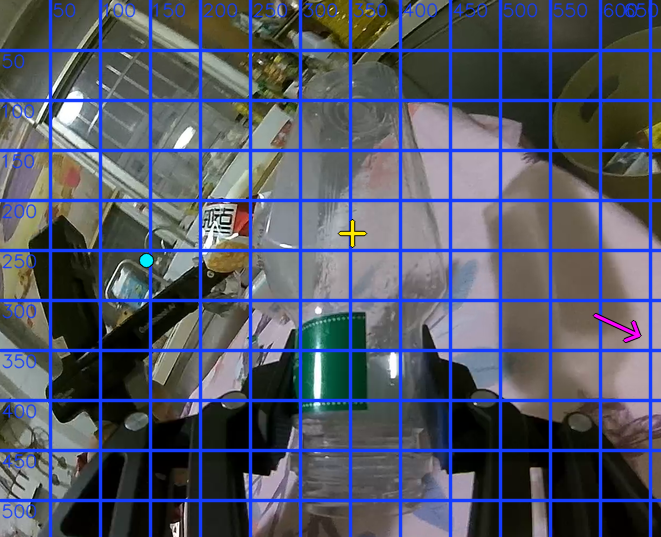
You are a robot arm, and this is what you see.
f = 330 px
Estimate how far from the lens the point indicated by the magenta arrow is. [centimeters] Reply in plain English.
Somewhere near 9.8 cm.
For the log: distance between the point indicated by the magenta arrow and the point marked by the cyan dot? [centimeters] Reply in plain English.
157.6 cm
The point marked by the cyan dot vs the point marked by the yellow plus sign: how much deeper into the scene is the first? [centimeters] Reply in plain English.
Around 123.2 cm, I think.
